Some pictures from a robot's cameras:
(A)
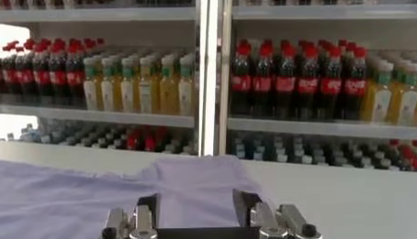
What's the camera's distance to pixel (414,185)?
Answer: 47 cm
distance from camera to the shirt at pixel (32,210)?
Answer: 37 cm
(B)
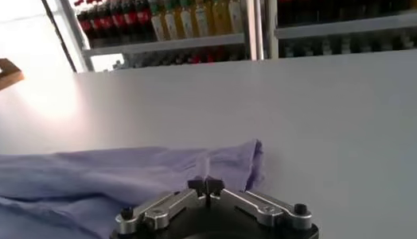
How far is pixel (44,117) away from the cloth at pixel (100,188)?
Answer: 35 cm
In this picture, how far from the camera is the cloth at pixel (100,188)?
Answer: 30 cm
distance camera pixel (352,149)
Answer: 31 cm
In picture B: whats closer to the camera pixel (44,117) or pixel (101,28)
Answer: Pixel (44,117)
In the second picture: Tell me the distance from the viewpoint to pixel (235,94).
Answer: 48 cm
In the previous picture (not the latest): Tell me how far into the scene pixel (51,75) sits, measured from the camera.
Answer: 112 cm
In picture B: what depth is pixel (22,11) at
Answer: 225 cm
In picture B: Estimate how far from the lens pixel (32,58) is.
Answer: 253 cm
